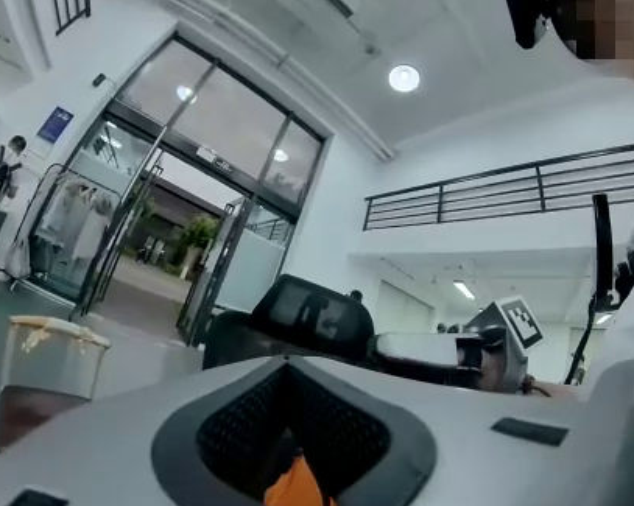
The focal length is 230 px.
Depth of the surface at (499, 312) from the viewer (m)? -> 0.208
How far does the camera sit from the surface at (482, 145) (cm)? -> 343.5
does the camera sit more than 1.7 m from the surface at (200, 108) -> Yes.
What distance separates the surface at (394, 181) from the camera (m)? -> 4.608
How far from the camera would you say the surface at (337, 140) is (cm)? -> 443.0
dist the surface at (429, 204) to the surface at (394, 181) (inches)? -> 41.7
